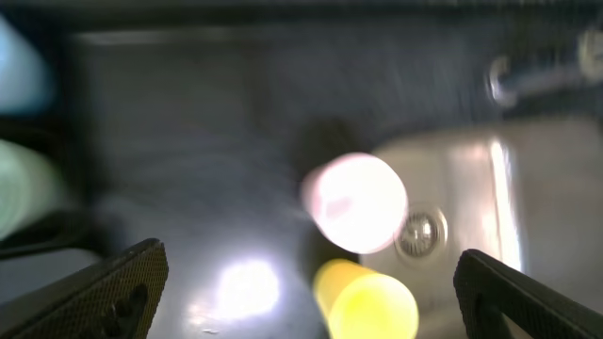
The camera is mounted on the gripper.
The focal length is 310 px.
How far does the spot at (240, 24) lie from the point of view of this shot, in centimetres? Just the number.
31.2
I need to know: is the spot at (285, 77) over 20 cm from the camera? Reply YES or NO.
YES
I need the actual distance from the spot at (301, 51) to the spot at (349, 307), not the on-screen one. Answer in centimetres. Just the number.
25.9
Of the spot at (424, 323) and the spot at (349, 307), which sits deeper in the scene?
spot at (424, 323)
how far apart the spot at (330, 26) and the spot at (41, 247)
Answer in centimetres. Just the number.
35.1
